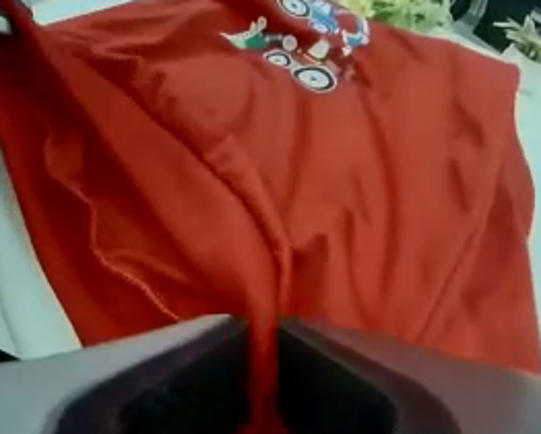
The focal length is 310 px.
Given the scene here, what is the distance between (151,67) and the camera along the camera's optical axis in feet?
0.677

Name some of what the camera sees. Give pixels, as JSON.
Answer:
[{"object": "fabric", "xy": [257, 381]}]

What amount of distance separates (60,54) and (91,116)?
87 millimetres

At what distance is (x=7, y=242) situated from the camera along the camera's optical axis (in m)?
0.146

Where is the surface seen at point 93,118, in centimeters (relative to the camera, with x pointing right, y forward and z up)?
(-10.0, 15.5, 5.3)

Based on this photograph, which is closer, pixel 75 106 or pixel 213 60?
pixel 75 106

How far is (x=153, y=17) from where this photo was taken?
0.812ft

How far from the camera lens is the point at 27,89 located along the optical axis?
0.623 feet

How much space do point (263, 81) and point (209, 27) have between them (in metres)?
0.116

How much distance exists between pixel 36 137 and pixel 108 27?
0.470 ft

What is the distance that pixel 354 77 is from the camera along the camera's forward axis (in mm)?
239

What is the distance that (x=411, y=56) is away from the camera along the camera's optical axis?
255 mm

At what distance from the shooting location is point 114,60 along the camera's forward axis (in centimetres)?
20.3

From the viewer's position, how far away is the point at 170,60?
216mm

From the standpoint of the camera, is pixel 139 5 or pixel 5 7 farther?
pixel 139 5

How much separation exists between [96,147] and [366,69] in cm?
22.6

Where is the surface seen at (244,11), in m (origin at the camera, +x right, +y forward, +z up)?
(-0.026, 0.272, 0.206)
